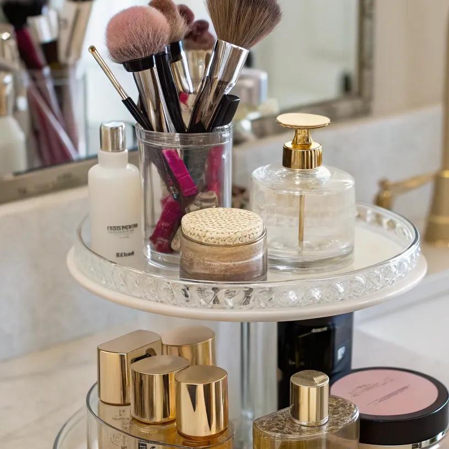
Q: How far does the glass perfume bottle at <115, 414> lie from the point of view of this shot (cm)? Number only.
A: 105.1
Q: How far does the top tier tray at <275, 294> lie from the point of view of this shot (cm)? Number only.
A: 99.3
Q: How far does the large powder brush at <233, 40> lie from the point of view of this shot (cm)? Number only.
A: 103.2
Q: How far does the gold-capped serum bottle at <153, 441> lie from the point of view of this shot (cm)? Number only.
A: 100.0
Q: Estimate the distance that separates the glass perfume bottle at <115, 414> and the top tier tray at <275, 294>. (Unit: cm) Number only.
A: 15.1
